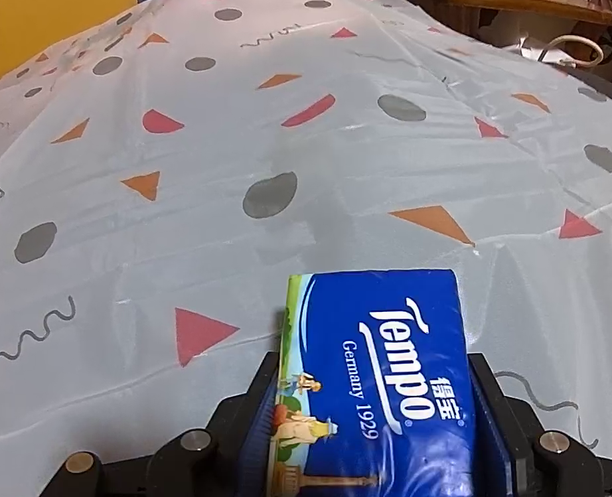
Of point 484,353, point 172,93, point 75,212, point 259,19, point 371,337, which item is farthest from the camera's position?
point 259,19

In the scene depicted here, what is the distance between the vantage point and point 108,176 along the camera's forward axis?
23.2cm

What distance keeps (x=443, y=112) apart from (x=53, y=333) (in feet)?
0.855

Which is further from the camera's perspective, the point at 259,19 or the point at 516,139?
the point at 259,19

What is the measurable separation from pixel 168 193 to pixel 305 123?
0.095m

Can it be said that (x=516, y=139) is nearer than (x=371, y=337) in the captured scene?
No

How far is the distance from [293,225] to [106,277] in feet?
0.300

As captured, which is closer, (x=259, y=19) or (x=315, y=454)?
(x=315, y=454)

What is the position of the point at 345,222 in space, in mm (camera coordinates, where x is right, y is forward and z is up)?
(18, 182, 12)

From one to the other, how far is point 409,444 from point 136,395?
3.77 inches

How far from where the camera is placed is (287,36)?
14.07 inches

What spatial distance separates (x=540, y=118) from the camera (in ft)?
0.830

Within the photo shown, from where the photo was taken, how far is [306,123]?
0.817 feet

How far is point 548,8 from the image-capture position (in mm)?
641

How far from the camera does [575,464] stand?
5.9cm

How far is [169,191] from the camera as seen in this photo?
0.706ft

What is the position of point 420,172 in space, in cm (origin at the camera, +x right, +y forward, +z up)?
(5.9, 20.6, 4.0)

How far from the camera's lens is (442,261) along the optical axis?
160 millimetres

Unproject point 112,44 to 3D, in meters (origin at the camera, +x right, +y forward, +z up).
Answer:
(-0.274, 0.461, 0.272)

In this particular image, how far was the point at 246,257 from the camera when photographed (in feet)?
0.568

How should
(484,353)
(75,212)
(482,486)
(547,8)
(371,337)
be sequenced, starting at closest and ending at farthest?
1. (482,486)
2. (371,337)
3. (484,353)
4. (75,212)
5. (547,8)

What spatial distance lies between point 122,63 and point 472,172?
0.325 metres
